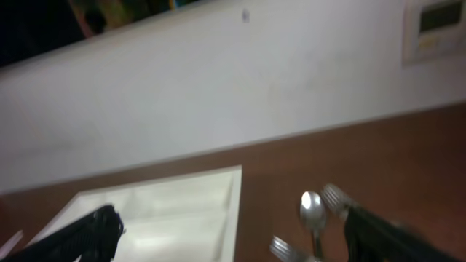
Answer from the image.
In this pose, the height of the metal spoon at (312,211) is 1.8 centimetres.
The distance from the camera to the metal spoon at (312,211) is 42.1 centimetres.
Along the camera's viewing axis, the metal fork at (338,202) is 42.8 centimetres out.
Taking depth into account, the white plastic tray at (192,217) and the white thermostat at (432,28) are 64.9 centimetres apart.
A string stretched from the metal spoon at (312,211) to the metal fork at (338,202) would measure 5.3 centimetres.
